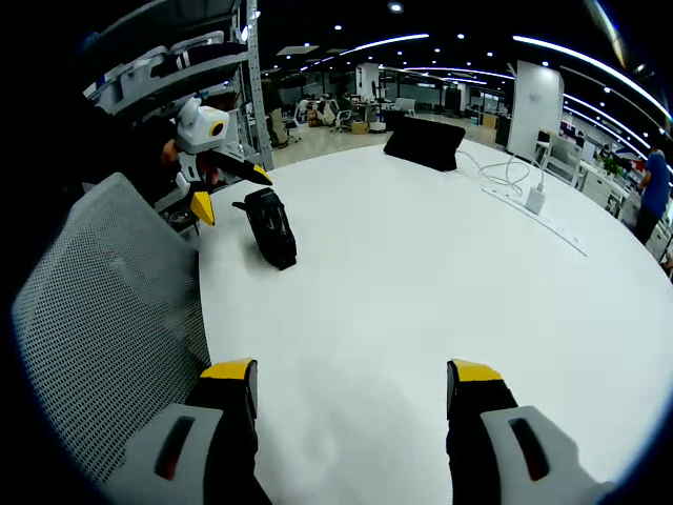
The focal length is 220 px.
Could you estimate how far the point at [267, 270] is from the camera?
278 mm
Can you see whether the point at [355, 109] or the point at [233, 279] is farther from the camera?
the point at [355, 109]
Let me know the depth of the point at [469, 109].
4679 mm
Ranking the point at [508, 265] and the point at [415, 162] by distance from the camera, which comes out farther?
the point at [415, 162]
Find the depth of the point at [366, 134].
4334 mm
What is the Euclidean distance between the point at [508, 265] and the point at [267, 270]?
330 mm
